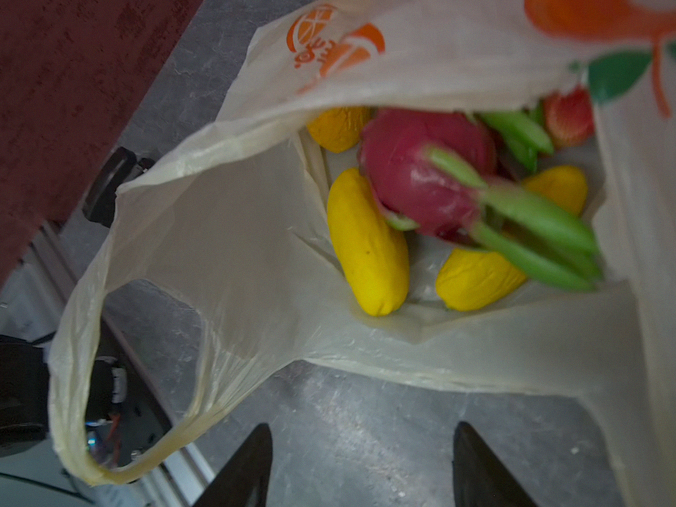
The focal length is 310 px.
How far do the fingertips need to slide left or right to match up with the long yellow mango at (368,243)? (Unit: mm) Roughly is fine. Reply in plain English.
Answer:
The sideways correction needed to align the end effector with the long yellow mango at (368,243) is 6 mm right.
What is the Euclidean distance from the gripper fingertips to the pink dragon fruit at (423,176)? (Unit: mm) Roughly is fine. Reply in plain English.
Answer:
The straight-line distance between the gripper tips and the pink dragon fruit at (423,176) is 144 mm.
